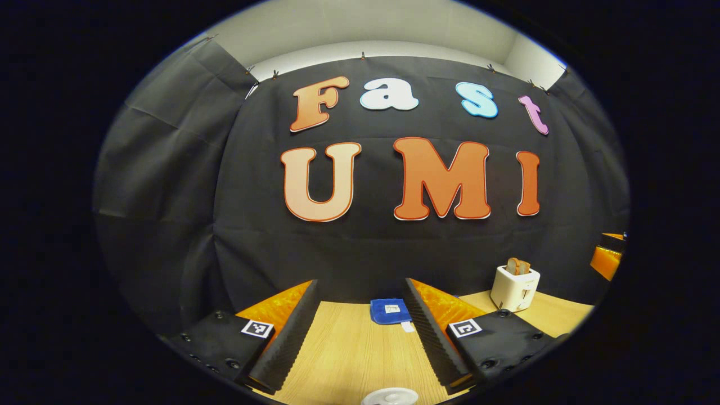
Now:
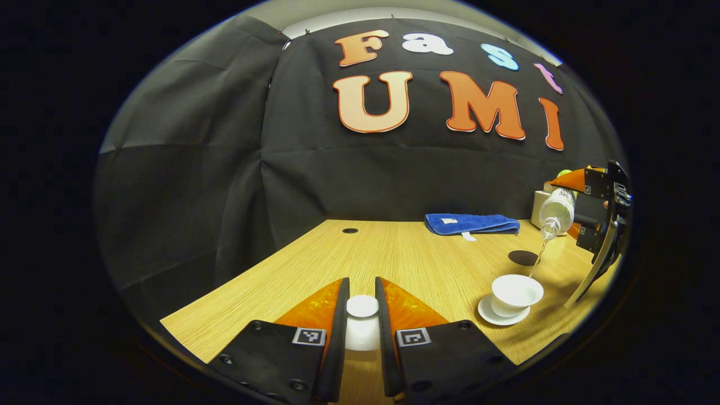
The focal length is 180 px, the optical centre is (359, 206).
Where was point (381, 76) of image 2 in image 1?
[328, 150]
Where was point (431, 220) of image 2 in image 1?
[374, 307]
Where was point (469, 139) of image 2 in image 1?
[420, 227]
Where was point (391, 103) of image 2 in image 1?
[335, 188]
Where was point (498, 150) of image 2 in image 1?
[454, 234]
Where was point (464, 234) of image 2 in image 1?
[404, 323]
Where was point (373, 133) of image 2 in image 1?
[316, 222]
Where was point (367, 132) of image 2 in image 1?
[310, 220]
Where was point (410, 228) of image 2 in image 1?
[353, 312]
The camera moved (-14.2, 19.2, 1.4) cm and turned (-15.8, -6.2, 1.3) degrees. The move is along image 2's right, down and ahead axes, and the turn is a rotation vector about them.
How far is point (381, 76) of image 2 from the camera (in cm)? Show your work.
Match in image 1: (328, 150)
Lens distortion: too large to triangulate
Depth ≈ 53.6 cm
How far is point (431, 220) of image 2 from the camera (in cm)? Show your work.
Match in image 1: (374, 307)
Lens distortion: too large to triangulate
Depth ≈ 64.5 cm
